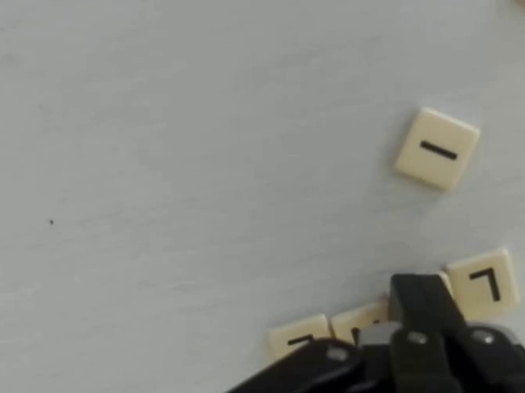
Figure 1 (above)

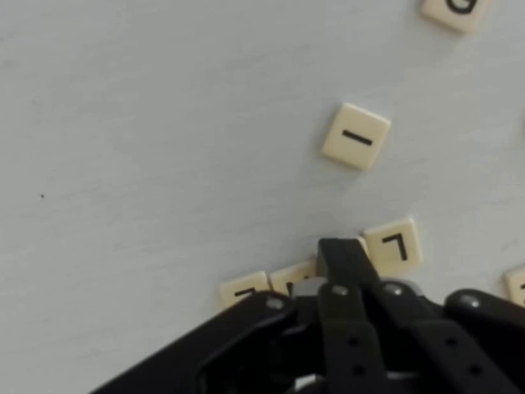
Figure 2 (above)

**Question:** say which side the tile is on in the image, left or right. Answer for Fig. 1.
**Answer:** right

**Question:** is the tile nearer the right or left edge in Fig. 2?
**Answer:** right

